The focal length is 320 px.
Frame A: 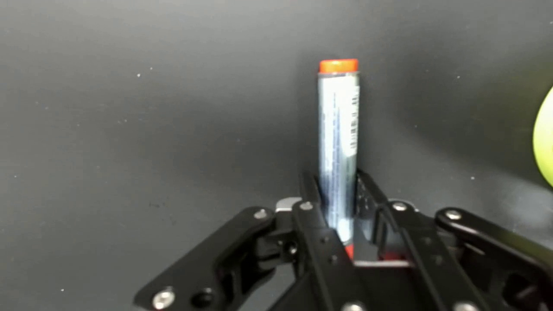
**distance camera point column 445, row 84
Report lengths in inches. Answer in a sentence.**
Judging by eye, point column 445, row 84 is 6.2 inches from the camera.

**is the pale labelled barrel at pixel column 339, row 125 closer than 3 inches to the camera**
no

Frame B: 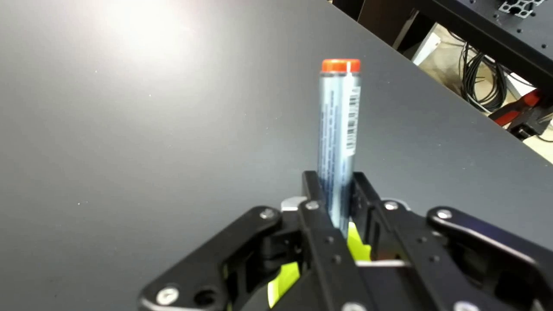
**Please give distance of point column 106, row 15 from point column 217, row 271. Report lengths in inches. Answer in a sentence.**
The distance separating point column 106, row 15 and point column 217, row 271 is roughly 15.7 inches.

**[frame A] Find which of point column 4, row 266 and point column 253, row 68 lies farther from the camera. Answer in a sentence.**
Of point column 4, row 266 and point column 253, row 68, the one with the larger depth is point column 4, row 266.

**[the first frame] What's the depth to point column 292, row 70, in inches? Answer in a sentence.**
In camera coordinates, point column 292, row 70 has a depth of 6.3 inches.

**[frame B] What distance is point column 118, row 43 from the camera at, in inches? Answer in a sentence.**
The distance from the camera to point column 118, row 43 is 14.5 inches.

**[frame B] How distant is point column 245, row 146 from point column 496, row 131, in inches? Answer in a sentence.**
The distance separating point column 496, row 131 and point column 245, row 146 is roughly 10.4 inches.

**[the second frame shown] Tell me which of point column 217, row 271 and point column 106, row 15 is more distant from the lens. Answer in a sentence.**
Checking point column 217, row 271 against point column 106, row 15, the farther from the camera turns out to be point column 106, row 15.

